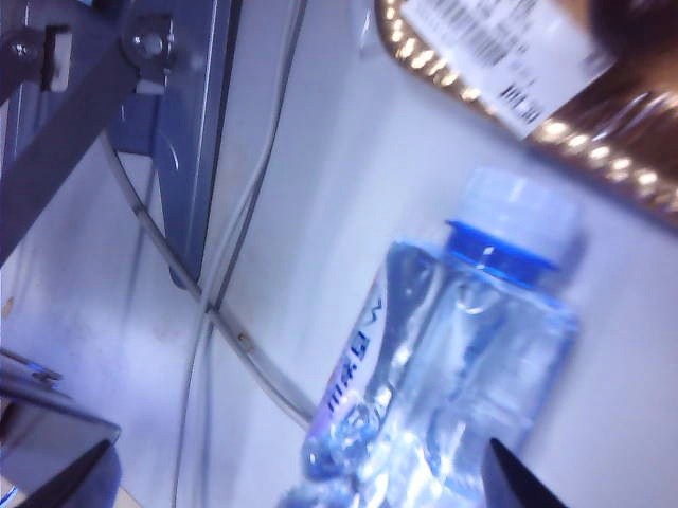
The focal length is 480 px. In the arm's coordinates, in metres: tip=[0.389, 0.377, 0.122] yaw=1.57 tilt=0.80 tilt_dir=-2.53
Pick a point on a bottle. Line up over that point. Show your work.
Bottle: pixel (460, 341)
Going straight down, the gripper lands at: (416, 389)
Gap right in the picture ≈ 0.013 m
Gap up in the picture ≈ 0.015 m
Picture right, in the arm's axes = (cos(yaw), sin(yaw)) = (cos(1.57), sin(1.57)) = (0.001, 1.000)
Picture up, in the arm's axes = (-sin(yaw), cos(yaw)) = (-1.000, 0.001)
Move = gap right × picture right + gap up × picture up = 0.013 × (0.001, 1.000) + 0.015 × (-1.000, 0.001) = (-0.015, 0.013) m
Goal = tip + move = (0.389, 0.377) + (-0.015, 0.013) = (0.374, 0.390) m
Distance to move = √((-0.015)² + 0.013²) = 0.01985 m
Lined up before the move (within 0.02 m)? 0.01985 < 0.02, so yes
